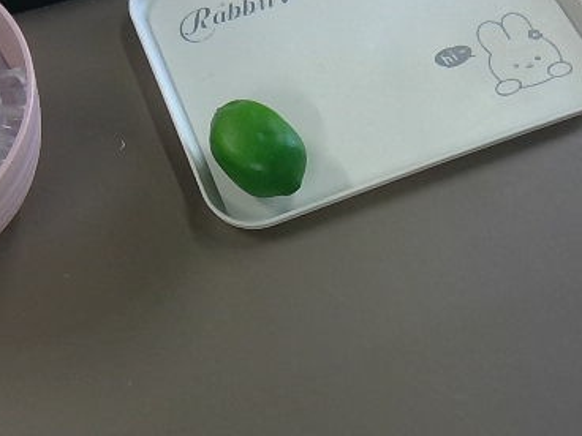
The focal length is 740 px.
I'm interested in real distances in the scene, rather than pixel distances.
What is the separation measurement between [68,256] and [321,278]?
0.160m

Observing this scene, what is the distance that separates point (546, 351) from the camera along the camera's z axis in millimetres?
435

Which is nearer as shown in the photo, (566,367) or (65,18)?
(566,367)

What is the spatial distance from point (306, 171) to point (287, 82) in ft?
0.238

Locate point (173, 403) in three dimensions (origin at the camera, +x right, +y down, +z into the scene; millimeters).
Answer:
(-69, 108, 423)

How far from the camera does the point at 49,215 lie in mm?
479

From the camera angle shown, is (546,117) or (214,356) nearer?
(214,356)

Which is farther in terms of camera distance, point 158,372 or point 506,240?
point 506,240

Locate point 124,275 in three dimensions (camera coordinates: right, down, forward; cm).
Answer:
(-10.4, 3.6, 46.0)

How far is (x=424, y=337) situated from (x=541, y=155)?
6.07 inches

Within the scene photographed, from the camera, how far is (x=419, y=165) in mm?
485

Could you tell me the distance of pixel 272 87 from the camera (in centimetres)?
52.0

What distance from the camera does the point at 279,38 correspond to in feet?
1.768

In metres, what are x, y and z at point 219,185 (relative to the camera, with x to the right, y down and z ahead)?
(-0.047, -0.021, 0.485)

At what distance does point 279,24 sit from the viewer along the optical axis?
545 millimetres

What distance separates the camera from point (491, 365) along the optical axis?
431mm

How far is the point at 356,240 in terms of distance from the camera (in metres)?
0.469

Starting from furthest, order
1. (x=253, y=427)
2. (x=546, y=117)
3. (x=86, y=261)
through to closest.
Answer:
(x=546, y=117) > (x=86, y=261) > (x=253, y=427)

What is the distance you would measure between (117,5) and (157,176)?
0.487ft

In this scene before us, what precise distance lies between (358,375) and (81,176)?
0.734ft

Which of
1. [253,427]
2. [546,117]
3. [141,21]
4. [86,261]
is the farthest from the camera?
[141,21]

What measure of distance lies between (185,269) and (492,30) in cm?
28.1

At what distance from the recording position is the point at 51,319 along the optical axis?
1.466 ft
